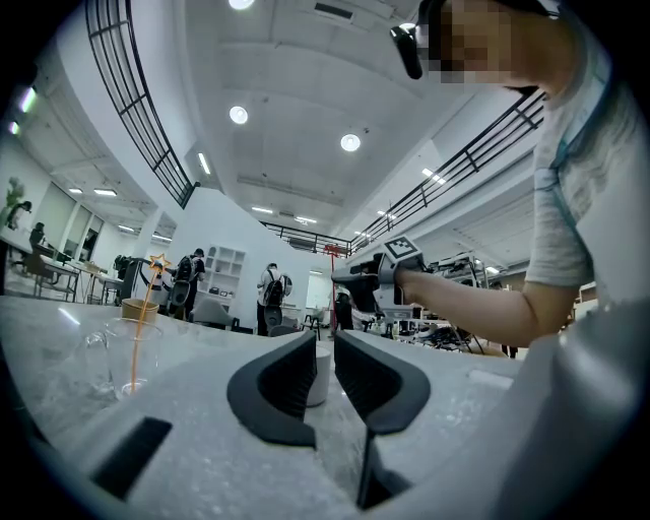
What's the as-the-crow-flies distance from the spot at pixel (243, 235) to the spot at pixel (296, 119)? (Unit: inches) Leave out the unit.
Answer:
150.0
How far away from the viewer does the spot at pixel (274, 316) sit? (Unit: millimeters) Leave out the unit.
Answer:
2470
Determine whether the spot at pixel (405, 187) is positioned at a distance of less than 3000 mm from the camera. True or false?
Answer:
False.
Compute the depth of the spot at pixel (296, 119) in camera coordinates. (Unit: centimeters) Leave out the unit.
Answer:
368.3
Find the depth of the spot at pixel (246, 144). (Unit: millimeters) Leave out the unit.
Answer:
4475
